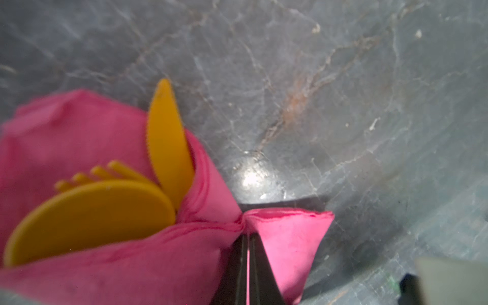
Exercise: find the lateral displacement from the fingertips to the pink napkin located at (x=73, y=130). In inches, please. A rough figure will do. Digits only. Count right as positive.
-2

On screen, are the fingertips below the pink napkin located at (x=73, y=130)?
yes

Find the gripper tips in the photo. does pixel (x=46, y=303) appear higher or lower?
lower

